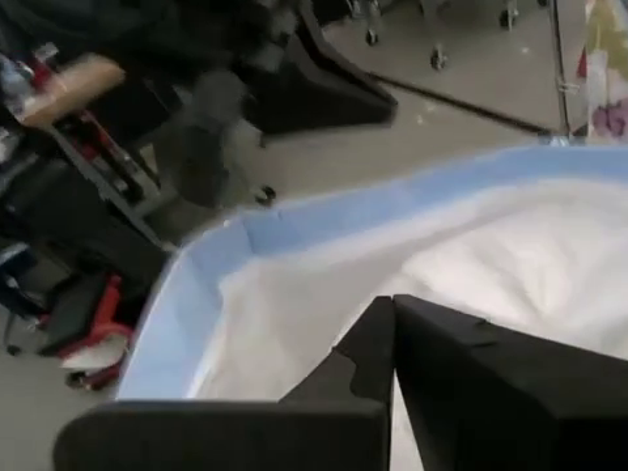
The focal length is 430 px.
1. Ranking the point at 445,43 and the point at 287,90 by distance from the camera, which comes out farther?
the point at 445,43
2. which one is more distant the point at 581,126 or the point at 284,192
the point at 284,192
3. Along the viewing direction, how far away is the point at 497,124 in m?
2.03 meters
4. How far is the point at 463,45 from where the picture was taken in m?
2.80 meters
